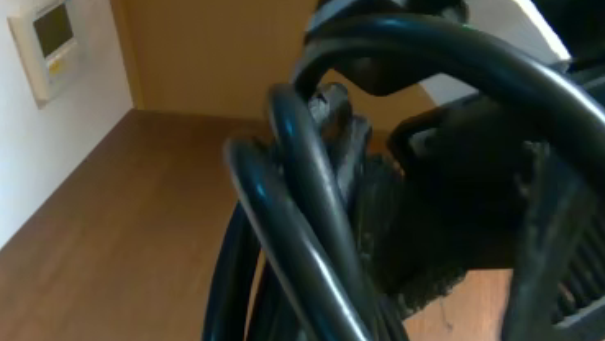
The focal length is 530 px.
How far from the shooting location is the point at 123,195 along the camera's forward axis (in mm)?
766

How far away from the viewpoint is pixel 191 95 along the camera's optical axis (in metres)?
0.950

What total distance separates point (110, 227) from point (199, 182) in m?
0.149

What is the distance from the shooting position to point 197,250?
0.671 meters

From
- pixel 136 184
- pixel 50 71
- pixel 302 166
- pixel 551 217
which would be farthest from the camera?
pixel 136 184

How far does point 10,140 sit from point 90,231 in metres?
0.163

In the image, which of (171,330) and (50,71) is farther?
(50,71)

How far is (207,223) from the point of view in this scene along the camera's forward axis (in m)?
0.714

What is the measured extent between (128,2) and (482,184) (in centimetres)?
81.0

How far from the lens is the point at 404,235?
216 millimetres

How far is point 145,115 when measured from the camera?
95.9cm

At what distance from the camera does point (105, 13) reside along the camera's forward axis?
33.89 inches

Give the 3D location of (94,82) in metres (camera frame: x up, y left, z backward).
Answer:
(0.145, 0.344, -0.854)

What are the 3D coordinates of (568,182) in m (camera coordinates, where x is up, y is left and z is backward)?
(-0.003, -0.067, -0.144)

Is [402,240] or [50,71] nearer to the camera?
[402,240]

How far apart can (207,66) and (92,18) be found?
0.656ft

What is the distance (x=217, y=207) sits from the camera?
2.438 feet

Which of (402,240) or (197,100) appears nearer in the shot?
(402,240)

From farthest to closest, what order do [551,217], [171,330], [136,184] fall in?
[136,184] → [171,330] → [551,217]

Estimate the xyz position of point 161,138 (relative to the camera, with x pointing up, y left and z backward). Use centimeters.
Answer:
(5.4, 24.2, -89.5)

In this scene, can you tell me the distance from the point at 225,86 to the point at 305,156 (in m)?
0.869

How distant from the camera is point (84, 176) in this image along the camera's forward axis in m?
0.806

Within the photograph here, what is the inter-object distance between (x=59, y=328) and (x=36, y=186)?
0.256 m
